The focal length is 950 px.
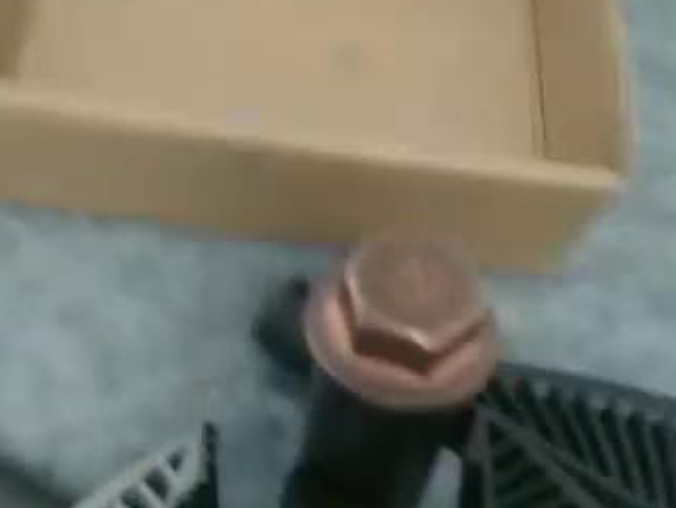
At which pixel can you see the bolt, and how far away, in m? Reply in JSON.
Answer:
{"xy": [402, 322], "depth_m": 0.107}

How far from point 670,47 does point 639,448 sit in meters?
0.178

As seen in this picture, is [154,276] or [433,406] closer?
[433,406]

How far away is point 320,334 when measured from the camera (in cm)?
11.1

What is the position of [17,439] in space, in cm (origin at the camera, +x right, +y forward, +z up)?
(-6.6, 19.1, -3.8)

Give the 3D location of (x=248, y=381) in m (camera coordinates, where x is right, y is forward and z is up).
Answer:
(-0.019, 0.205, -0.028)

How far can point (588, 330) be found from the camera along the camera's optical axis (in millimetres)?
230

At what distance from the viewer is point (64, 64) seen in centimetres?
23.7

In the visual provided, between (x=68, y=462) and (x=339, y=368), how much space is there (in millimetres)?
103

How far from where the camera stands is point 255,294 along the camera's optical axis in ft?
0.708

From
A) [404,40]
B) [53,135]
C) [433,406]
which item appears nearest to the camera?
[433,406]

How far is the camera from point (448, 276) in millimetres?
113

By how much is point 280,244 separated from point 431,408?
4.72 inches

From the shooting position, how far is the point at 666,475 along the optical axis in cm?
13.3

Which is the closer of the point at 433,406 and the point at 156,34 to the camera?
the point at 433,406

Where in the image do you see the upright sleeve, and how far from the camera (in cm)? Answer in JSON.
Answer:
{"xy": [366, 437], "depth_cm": 11.5}

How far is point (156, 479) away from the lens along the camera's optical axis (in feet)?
0.382

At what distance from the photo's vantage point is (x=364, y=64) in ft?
0.845

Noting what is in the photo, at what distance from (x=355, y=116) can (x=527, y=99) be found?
49 mm
